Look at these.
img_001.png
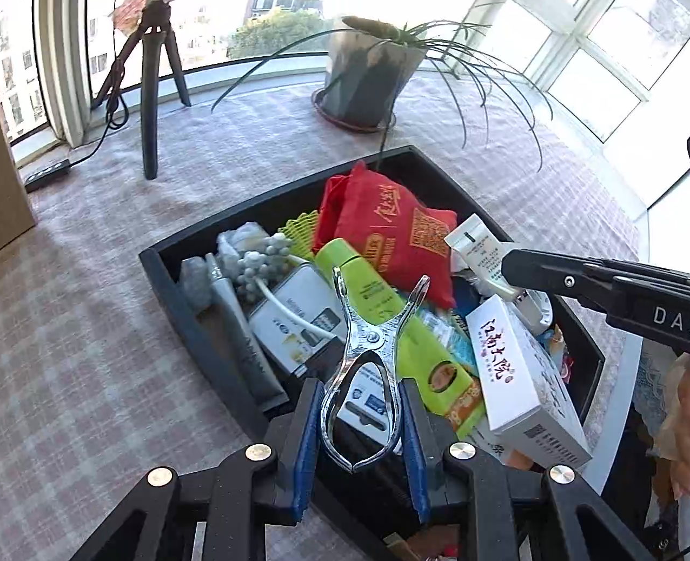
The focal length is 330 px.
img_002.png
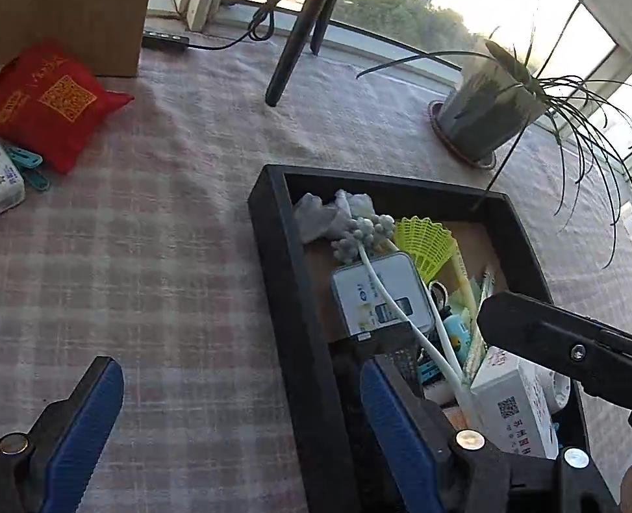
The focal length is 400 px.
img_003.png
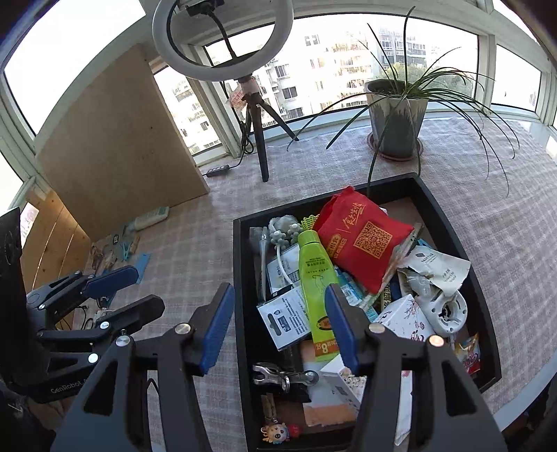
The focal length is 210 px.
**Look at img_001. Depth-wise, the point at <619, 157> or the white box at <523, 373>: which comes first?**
white box at <523, 373>

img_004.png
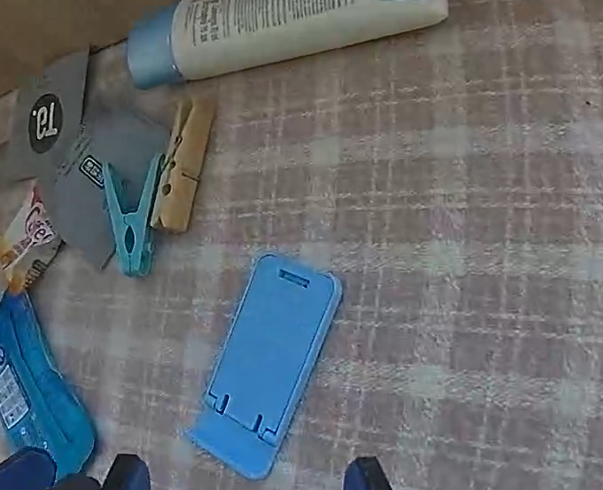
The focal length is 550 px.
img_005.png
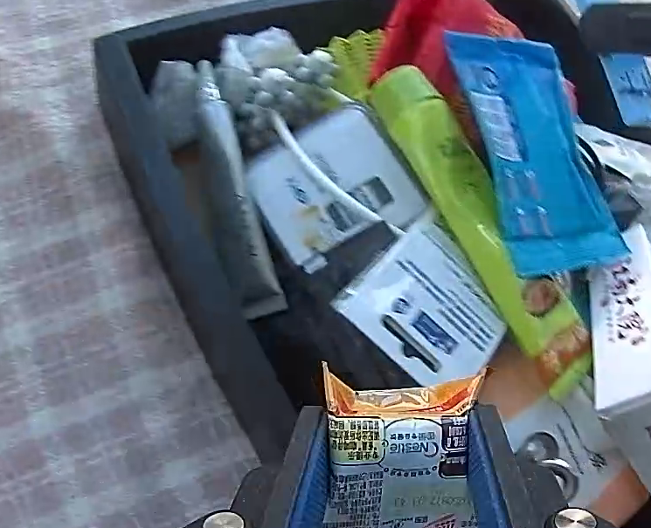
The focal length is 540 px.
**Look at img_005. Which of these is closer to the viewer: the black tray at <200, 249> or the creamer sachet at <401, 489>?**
creamer sachet

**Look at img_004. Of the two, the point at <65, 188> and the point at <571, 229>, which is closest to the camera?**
point at <571, 229>

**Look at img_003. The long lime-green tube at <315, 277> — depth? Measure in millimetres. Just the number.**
225

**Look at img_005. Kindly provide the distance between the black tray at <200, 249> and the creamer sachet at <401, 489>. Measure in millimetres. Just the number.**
112

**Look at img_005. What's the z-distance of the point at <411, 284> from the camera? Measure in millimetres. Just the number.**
190

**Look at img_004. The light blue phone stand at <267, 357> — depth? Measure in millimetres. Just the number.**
183

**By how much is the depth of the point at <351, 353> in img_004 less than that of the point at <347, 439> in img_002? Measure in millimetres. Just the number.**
37

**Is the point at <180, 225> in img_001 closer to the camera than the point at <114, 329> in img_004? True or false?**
False

